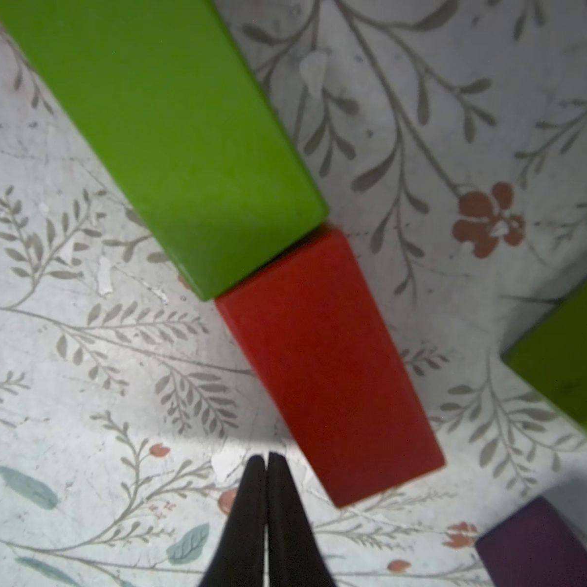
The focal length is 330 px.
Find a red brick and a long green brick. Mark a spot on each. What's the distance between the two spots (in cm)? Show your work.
Red brick: at (327, 365), depth ≈ 6.9 cm
Long green brick: at (180, 142), depth ≈ 5.5 cm
Offset across the image ≈ 4.7 cm
Depth offset = 6.9 - 5.5 = 1.4 cm
Straight-line distance = √(offset across the image² + depth offset²) = √(4.7² + 1.4²) = 4.9 cm
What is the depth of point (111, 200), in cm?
8.8
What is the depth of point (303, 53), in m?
0.077
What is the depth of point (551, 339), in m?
0.087
